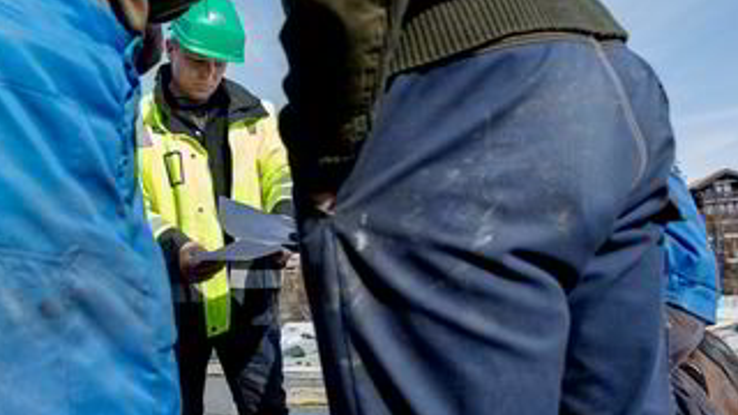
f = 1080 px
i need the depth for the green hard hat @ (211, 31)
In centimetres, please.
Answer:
Approximately 375.8 cm.
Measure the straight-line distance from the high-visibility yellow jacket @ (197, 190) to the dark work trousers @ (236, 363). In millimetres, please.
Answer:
Approximately 595 mm.
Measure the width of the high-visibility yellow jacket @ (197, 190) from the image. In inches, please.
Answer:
Approximately 19.5 in.
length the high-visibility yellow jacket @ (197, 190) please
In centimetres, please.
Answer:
Approximately 85.7 cm.
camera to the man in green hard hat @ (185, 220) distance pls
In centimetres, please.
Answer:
Approximately 364.4 cm.
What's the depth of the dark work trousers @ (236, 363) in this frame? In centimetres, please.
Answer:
Approximately 355.8 cm.
